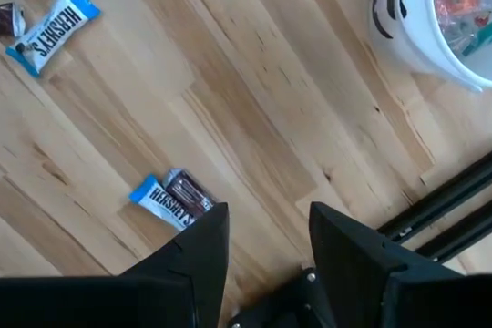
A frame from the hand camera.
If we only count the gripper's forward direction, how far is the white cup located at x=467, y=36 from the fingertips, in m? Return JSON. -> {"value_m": 0.168}
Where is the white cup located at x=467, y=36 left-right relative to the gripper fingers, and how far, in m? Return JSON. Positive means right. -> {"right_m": 0.173}
